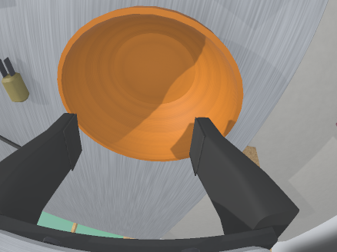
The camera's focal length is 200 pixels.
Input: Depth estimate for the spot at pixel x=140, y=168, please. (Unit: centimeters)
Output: It's roughly 24.4 cm from the lens.
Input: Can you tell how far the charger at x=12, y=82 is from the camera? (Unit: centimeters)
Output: Depth: 14.2 cm.
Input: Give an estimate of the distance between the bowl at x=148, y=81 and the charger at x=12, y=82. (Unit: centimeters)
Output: That's roughly 13.0 cm.
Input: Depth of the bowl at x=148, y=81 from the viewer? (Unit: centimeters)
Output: 14.8 cm.
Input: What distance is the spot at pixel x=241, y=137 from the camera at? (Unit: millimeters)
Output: Looks like 190 mm.
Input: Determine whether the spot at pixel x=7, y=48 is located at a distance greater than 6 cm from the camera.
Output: Yes.
